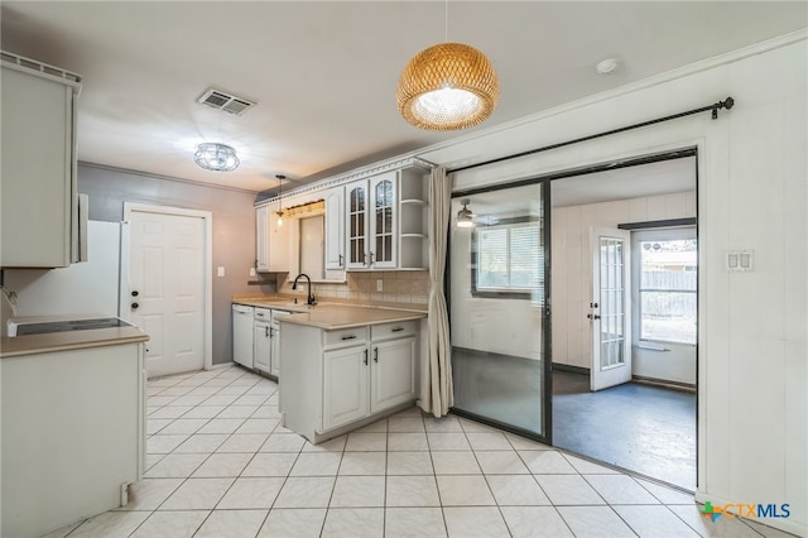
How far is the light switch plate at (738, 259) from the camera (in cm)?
188.9
